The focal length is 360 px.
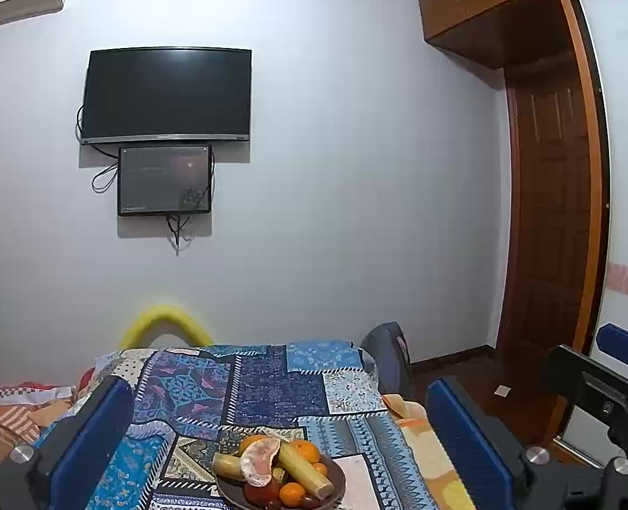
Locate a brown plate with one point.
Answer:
(337, 477)

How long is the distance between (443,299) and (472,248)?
0.386m

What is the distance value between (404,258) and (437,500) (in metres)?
1.563

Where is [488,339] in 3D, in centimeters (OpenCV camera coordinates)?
(128.6, 58.7, 231.6)

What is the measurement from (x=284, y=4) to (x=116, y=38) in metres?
0.846

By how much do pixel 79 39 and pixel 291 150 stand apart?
1178 mm

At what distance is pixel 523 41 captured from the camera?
1.539m

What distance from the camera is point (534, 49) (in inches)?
62.35

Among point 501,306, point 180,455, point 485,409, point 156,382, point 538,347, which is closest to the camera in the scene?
point 180,455

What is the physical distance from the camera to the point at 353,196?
1750 mm

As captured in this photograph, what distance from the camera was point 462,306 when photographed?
2.162m

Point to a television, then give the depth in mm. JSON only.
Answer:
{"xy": [166, 96], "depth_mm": 1301}

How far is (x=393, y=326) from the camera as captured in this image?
5.744 ft

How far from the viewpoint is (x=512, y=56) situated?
1.775 m

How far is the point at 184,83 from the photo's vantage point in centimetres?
132.2

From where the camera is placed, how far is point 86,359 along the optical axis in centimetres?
133.9

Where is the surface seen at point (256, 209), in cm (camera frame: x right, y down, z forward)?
(-25.7, -20.6, 157.9)

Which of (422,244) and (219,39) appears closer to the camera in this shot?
(219,39)

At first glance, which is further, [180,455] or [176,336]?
[176,336]
